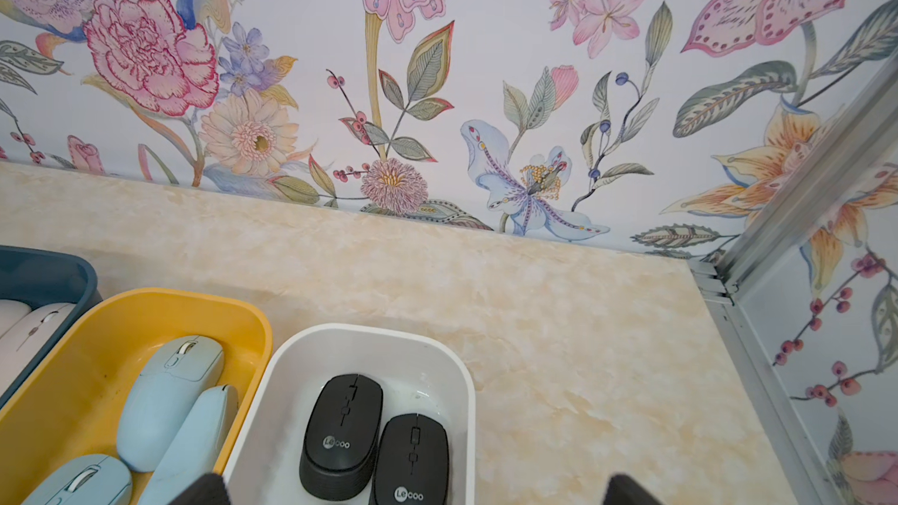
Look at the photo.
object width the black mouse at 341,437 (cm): 5.7
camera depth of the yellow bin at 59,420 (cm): 30.8
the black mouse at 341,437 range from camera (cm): 31.2
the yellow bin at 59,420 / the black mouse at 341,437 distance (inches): 8.7
